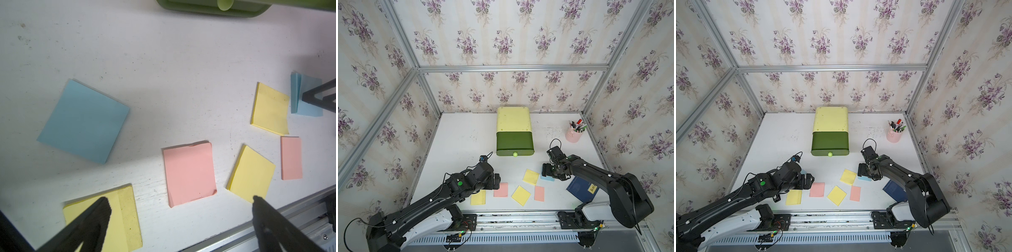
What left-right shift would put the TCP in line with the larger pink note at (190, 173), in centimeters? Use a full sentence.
The lateral shift required before the jaws line up with the larger pink note at (190, 173) is 0.9 cm to the right.
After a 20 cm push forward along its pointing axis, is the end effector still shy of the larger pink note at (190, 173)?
nope
